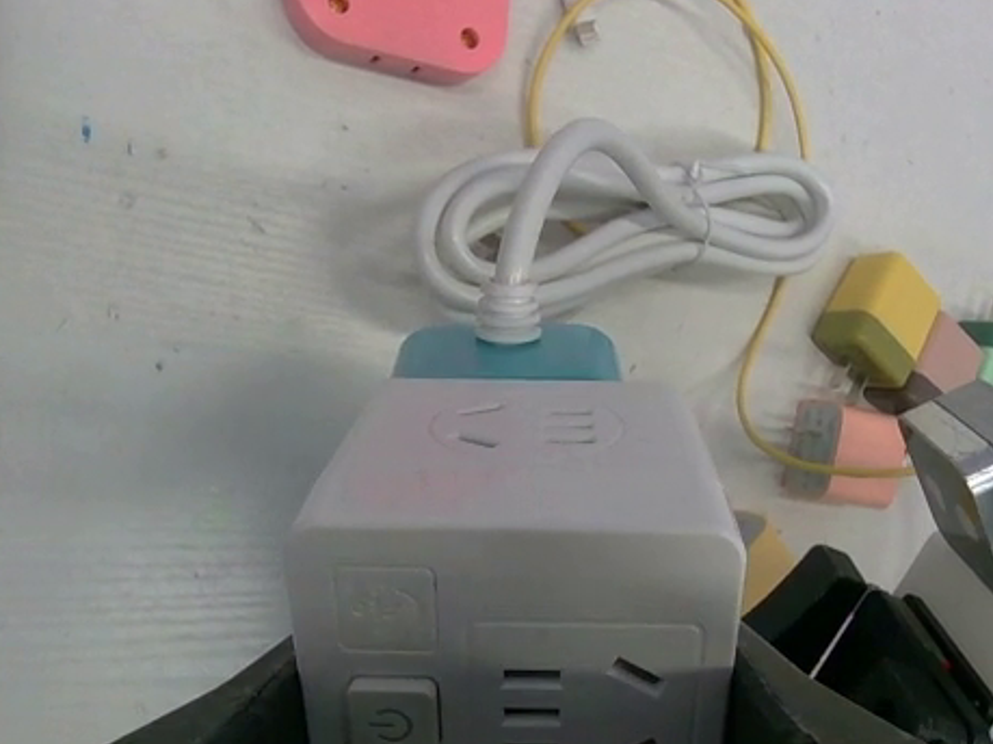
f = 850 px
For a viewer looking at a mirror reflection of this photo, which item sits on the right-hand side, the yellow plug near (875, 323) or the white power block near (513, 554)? The white power block
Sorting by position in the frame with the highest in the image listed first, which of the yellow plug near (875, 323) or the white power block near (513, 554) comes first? The yellow plug
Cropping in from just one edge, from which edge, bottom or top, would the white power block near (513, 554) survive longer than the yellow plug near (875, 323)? Top
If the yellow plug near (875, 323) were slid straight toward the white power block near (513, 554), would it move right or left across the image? Left
